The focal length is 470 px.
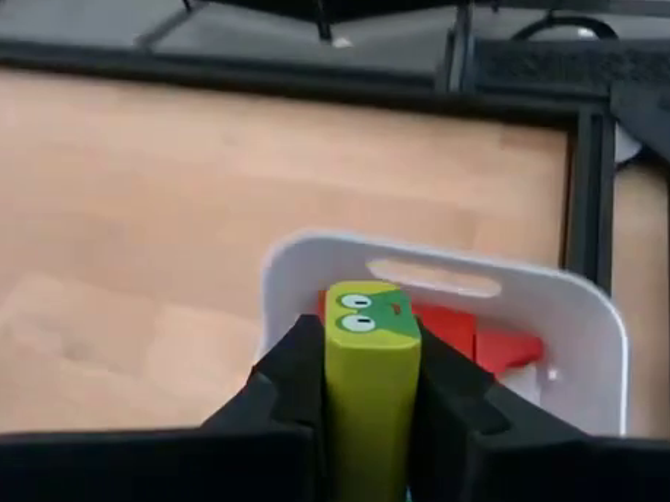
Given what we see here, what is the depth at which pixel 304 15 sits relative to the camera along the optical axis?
57.78 inches

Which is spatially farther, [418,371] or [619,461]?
[418,371]

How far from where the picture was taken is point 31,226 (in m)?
0.32

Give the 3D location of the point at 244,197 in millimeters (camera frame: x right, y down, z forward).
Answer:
(-59, -35, 307)

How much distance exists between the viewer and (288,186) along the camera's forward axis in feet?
1.00

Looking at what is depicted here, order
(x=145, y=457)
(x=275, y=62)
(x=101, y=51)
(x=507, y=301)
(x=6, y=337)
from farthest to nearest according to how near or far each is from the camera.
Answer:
(x=101, y=51) > (x=275, y=62) > (x=6, y=337) > (x=507, y=301) > (x=145, y=457)

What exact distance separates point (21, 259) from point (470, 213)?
0.29m

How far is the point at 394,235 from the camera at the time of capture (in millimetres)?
284

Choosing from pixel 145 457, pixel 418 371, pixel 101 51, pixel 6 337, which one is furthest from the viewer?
pixel 101 51

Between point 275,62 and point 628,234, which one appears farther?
point 275,62

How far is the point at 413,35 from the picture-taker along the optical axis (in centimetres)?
148.2

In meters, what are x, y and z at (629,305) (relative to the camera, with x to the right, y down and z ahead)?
(0.155, 0.029, 0.251)

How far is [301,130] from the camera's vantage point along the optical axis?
1.058 feet

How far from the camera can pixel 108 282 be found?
0.29 meters

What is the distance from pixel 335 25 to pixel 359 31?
8.4 cm

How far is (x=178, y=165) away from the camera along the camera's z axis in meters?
0.32

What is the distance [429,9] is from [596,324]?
5.024 feet

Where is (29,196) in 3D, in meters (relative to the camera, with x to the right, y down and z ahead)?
(-0.219, -0.039, 0.329)

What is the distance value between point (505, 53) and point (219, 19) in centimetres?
123.1

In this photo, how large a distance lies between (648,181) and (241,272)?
245 mm

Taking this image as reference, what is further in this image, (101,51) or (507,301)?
(101,51)

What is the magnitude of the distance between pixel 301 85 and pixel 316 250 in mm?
161

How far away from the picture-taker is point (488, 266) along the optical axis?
0.19 metres
